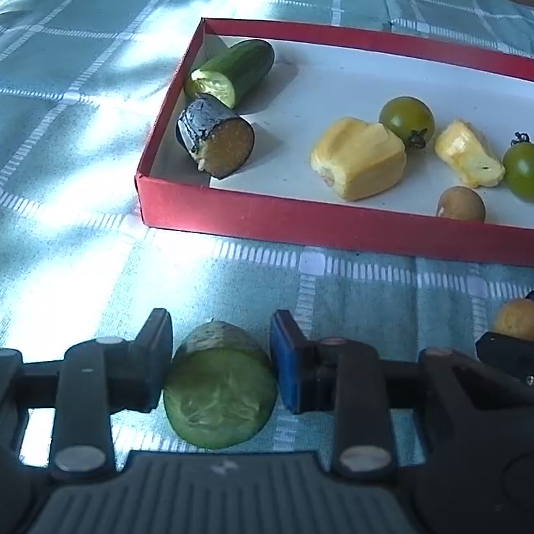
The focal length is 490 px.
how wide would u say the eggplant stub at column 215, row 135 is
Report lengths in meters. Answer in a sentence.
In reality, the eggplant stub at column 215, row 135 is 0.045 m wide.
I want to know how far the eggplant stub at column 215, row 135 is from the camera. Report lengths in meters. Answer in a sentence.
From the lens, the eggplant stub at column 215, row 135 is about 0.252 m away.
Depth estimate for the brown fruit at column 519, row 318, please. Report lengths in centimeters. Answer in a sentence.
From the viewpoint of this photo, the brown fruit at column 519, row 318 is 18.3 cm away.
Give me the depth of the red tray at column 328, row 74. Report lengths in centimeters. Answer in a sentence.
Looking through the camera, the red tray at column 328, row 74 is about 35.5 cm away.
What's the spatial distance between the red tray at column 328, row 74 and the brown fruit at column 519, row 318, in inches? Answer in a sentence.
The straight-line distance between the red tray at column 328, row 74 and the brown fruit at column 519, row 318 is 9.2 in.
